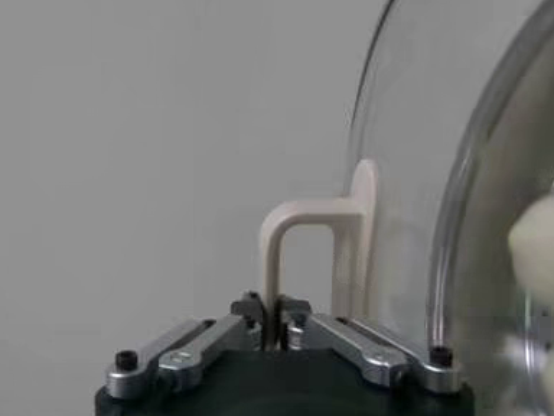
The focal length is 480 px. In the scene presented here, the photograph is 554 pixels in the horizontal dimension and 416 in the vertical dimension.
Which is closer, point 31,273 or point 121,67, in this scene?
point 121,67

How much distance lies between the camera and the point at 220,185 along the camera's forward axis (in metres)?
0.533

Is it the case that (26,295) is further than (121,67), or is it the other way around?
(26,295)

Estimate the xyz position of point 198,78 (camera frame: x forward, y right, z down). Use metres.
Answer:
(0.512, -0.087, -0.141)

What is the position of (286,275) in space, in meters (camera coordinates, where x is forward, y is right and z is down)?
(0.554, 0.009, 0.077)

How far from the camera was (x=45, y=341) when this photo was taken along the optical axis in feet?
1.891

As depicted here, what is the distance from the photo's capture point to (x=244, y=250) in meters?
0.547

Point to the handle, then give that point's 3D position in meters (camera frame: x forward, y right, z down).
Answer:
[319, 239], at (0.545, 0.047, 0.035)

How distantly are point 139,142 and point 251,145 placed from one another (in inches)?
5.05

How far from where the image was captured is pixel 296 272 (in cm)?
55.2

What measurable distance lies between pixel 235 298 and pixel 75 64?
0.327 meters

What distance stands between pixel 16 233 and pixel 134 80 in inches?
9.42

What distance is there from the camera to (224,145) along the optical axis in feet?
1.721

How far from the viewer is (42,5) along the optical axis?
51.6 centimetres

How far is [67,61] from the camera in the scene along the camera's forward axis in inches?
20.60

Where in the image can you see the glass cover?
(456, 142)

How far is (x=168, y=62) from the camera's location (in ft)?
1.681

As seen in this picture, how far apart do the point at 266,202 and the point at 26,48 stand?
330 mm

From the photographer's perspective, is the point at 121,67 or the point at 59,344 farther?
the point at 59,344
